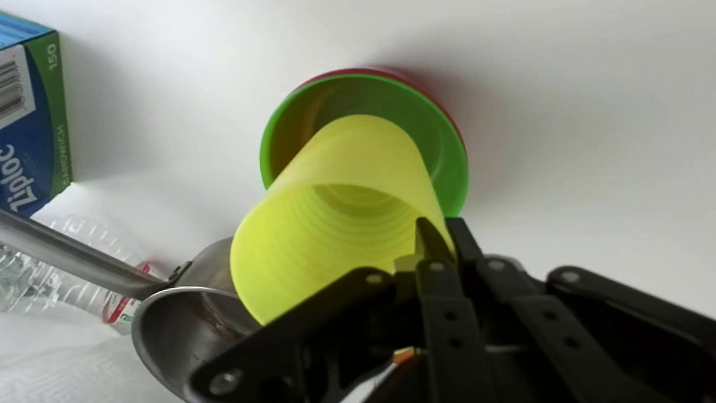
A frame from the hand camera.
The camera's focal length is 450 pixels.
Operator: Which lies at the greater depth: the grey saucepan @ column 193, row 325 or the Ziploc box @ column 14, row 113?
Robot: The grey saucepan
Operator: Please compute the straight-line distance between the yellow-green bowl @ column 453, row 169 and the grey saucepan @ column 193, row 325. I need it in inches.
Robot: 10.5 in
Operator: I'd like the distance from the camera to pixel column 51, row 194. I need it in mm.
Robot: 348 mm
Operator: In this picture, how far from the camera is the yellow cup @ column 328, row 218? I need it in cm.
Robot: 22.5 cm
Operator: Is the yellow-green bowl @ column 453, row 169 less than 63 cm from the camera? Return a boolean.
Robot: True
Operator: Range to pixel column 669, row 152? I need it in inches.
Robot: 10.4 in
